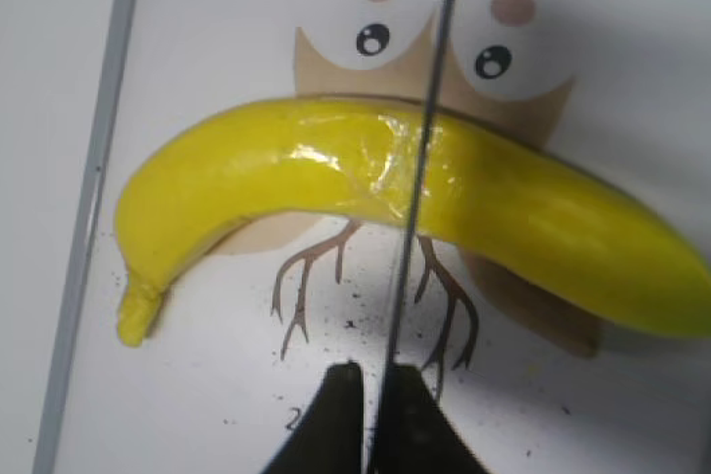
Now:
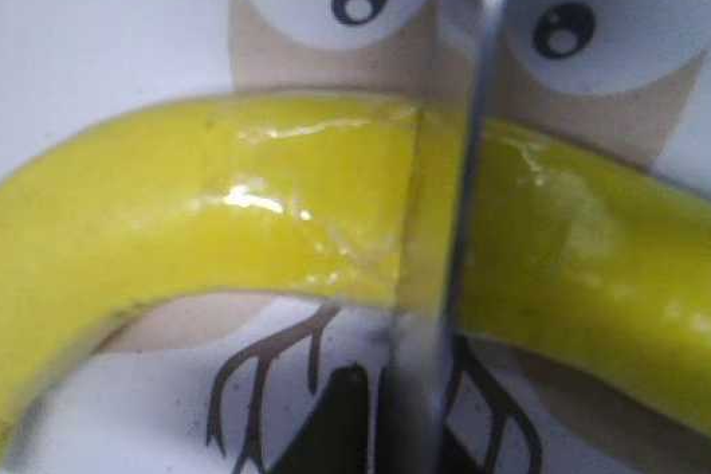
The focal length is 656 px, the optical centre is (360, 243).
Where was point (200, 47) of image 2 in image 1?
[276, 68]
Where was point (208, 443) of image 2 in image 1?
[272, 314]
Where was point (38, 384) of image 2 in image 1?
[178, 266]
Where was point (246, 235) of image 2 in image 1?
[303, 176]
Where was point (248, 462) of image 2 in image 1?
[296, 326]
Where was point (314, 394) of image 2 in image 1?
[339, 283]
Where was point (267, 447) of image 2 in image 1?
[309, 317]
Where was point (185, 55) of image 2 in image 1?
[267, 72]
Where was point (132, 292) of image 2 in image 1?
[238, 208]
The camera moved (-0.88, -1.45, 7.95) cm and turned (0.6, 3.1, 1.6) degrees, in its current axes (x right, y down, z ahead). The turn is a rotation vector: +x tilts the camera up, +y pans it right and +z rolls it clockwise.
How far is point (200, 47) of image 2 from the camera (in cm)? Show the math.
Same point in image 1: (276, 68)
Lens distortion: small
Corrected for the turn = (276, 68) rotated by (-0.6, -3.1, -1.6) degrees = (235, 77)
Parallax in x = 235 − 200 = 35 px
Pixels from centre = 235 − 360 = -125 px
Depth = (focal length × move right − pixels from centre × move ahead) ÷ parallax = (656 × (-0.88) − (-125) × 7.95) ÷ 35 = (-577.28 − (-993.75)) ÷ 35 = 416.47 ÷ 35 = 11.9 cm
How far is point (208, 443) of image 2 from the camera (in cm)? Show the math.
Same point in image 1: (272, 314)
Lens distortion: small
Corrected for the turn = (272, 314) rotated by (-0.6, -3.1, -1.6) degrees = (238, 325)
Parallax in y = 325 − 443 = -118 px
Pixels from centre = 325 − 243 = 82 px
Depth = (focal length × move down − pixels from centre × move ahead) ÷ parallax = (656 × (-1.45) − 82 × 7.95) ÷ (-118) = (-951.2 − 651.9) ÷ (-118) = -1603.1 ÷ (-118) = 13.6 cm
